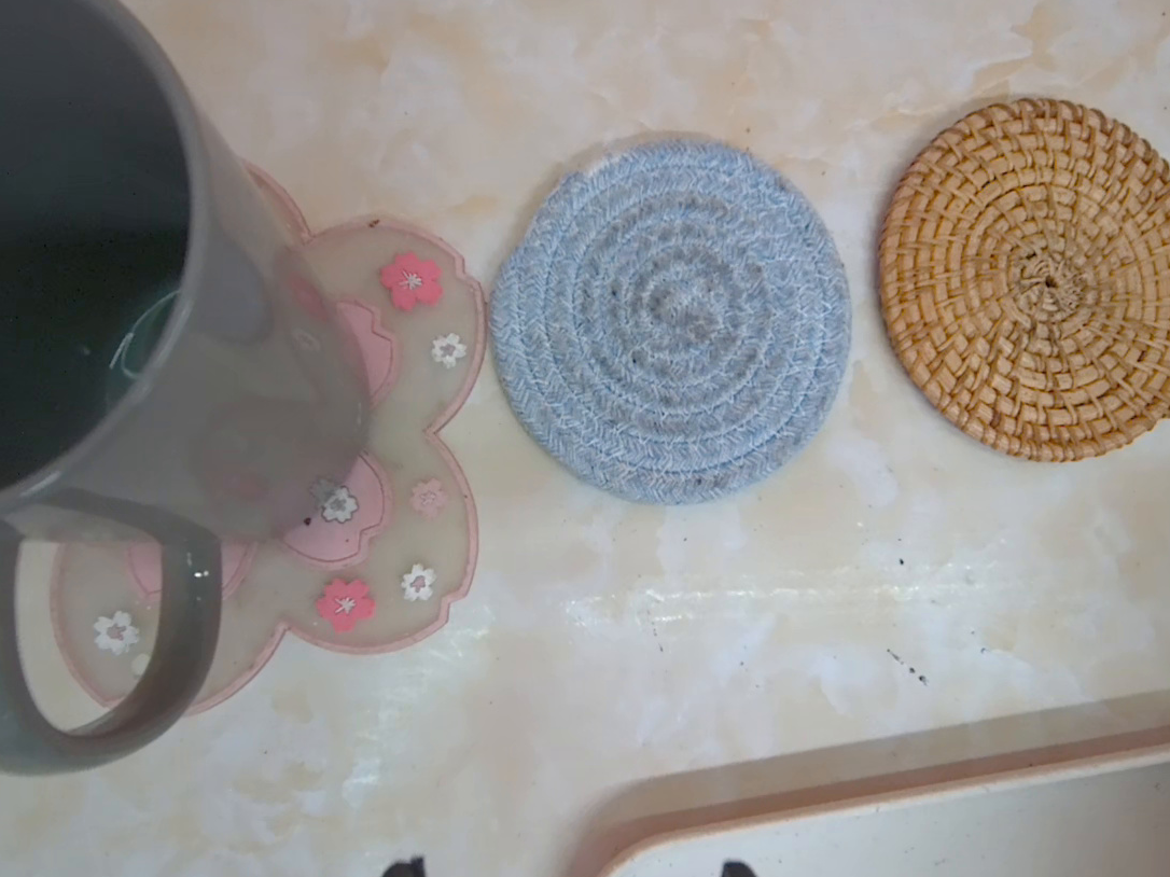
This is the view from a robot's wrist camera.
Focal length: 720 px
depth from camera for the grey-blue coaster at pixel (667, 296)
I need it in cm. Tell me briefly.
21.7 cm.
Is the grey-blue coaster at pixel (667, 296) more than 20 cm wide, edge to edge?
No.
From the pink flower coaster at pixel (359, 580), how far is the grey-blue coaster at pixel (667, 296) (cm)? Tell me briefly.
It comes to 12.0 cm.
